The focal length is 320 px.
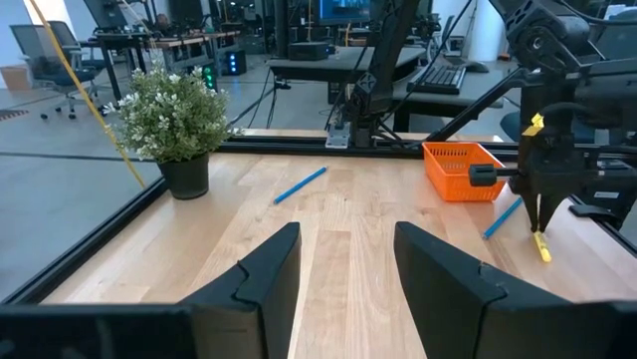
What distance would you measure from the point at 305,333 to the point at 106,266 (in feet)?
0.928

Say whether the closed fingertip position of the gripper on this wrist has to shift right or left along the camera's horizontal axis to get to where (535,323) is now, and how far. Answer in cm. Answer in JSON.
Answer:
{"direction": "right", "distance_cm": 2.1}

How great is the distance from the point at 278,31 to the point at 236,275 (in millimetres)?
1218

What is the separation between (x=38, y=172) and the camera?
269.7 centimetres

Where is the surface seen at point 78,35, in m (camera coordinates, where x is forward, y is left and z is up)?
(3.882, 2.959, 1.789)

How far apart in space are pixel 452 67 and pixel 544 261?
104.1cm

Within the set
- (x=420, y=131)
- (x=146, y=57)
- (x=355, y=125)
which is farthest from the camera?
(x=146, y=57)

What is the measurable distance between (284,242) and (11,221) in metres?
2.768

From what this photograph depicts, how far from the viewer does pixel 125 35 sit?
3.566 metres

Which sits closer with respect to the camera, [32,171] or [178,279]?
[178,279]

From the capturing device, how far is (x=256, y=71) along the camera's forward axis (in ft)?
16.881

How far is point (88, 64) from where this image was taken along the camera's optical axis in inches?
152.86

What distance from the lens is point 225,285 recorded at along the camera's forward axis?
64 mm

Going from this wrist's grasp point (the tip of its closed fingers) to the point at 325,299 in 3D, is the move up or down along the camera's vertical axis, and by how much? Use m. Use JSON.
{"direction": "down", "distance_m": 0.113}

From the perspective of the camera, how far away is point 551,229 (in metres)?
0.475

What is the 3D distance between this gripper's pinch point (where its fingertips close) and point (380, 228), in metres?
0.388

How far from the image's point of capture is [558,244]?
44.4 cm

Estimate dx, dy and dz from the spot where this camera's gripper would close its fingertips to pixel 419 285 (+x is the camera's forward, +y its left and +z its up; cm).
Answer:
(-2.4, -1.6, -0.8)

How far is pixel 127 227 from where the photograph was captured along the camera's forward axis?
49.4 centimetres

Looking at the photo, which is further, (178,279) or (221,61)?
(221,61)

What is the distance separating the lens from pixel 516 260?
0.416 m

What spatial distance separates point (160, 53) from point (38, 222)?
2.540 meters

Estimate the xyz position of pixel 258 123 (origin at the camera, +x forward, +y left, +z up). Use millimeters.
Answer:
(3311, 644, 608)

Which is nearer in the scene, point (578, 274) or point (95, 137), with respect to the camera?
point (578, 274)

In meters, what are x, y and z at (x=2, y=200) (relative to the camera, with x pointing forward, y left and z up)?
(2.261, 2.256, -0.130)

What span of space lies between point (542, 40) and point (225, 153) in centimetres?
63.0

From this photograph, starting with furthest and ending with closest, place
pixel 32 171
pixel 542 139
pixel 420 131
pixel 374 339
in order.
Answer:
pixel 32 171, pixel 420 131, pixel 542 139, pixel 374 339
